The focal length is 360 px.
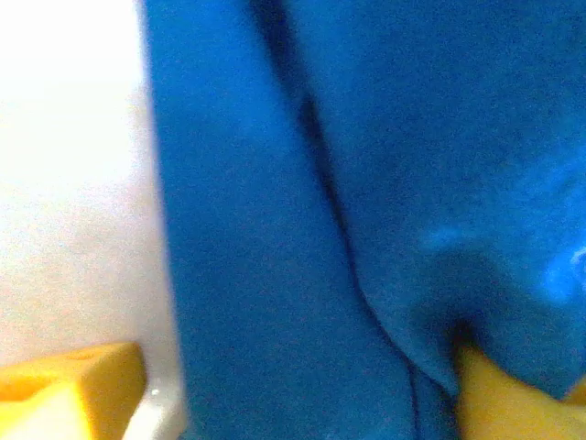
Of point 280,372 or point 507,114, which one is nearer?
point 507,114

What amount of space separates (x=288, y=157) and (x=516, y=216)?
4.8 centimetres

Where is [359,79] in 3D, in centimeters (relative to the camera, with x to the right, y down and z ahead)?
(1.5, -3.0, 7.5)

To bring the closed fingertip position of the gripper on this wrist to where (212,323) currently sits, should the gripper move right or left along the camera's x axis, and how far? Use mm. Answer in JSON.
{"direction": "left", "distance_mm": 19}

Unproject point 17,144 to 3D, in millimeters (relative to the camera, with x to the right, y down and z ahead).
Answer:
(-58, -17, 77)

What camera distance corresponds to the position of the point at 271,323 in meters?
0.088

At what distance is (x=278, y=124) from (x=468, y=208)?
44mm

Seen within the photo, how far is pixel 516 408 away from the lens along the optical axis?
0.063 meters

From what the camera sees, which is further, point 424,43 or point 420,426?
point 420,426

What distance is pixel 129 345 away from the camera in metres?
0.088

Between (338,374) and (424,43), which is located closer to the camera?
(424,43)

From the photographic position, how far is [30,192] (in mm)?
79

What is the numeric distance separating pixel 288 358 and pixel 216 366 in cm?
1.8

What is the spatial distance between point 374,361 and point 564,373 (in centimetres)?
3.8

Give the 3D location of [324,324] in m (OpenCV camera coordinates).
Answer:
(0.009, 0.025, 0.088)

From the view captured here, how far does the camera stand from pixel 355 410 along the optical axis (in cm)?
9.0

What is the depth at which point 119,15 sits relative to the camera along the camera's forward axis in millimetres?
80

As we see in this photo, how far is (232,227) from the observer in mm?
86

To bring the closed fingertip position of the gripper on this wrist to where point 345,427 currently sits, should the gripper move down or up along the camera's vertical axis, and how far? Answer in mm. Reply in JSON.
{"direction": "down", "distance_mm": 18}

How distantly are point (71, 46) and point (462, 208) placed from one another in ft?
0.294

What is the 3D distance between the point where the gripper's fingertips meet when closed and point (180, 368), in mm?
30

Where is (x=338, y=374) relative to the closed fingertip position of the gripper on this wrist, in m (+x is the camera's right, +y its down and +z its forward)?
(0.012, 0.003, -0.004)

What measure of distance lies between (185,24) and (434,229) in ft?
0.228

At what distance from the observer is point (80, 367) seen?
73 mm

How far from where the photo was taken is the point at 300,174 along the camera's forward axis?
8.4 centimetres
